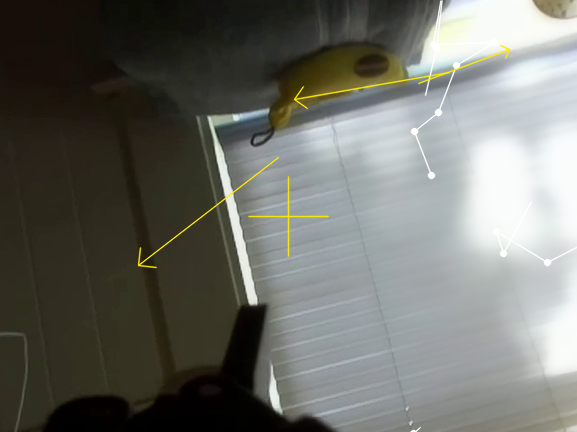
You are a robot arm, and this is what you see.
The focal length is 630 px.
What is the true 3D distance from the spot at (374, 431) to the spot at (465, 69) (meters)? 0.559
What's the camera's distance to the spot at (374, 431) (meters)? 0.875
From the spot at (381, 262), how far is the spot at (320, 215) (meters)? 0.115
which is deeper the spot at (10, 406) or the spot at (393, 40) spot at (10, 406)
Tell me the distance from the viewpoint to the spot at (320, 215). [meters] 0.950
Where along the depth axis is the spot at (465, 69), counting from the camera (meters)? 0.961
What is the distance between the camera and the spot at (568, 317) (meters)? 0.886
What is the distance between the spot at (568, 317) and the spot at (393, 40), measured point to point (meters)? 0.471
